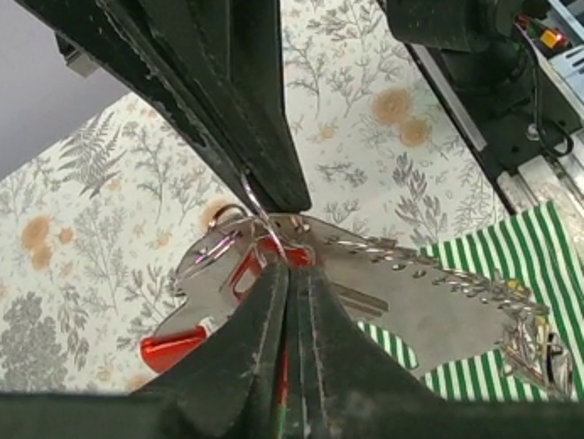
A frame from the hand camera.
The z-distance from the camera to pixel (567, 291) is 45.8 centimeters.
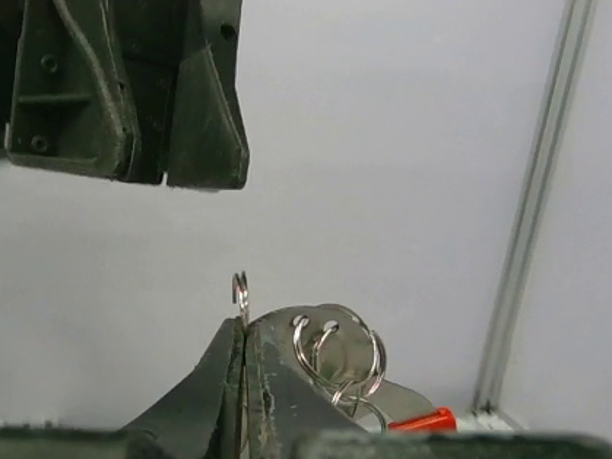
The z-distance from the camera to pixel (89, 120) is 18.4 centimeters.
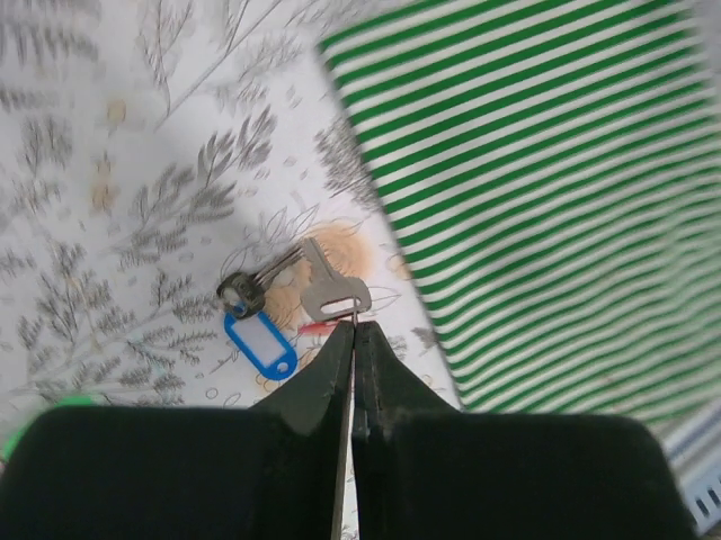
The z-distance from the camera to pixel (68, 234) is 21.3 centimeters.
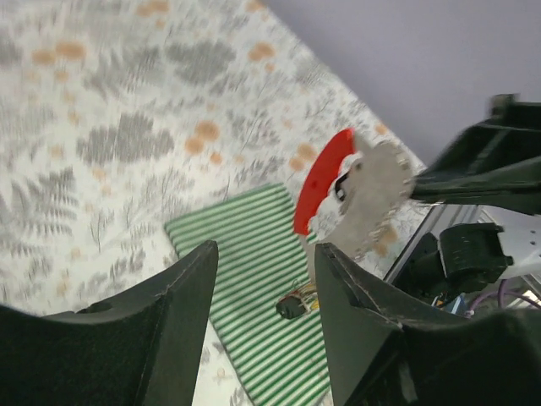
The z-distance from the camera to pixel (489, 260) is 42.6 centimeters.
